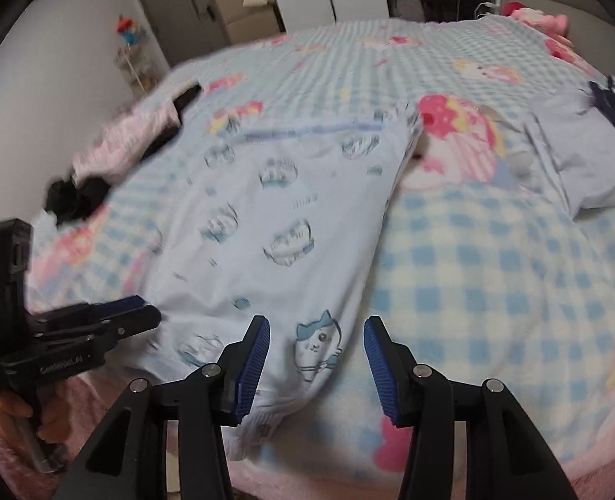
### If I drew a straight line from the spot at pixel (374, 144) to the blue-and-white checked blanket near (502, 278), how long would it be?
6.8 inches

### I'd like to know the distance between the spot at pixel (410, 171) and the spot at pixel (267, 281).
6.0 inches

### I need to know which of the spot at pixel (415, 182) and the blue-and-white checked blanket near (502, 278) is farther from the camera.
the spot at pixel (415, 182)

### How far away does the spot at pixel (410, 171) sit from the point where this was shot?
8.0 inches

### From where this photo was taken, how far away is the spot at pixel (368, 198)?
7.3 inches

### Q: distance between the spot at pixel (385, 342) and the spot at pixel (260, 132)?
11.6 inches

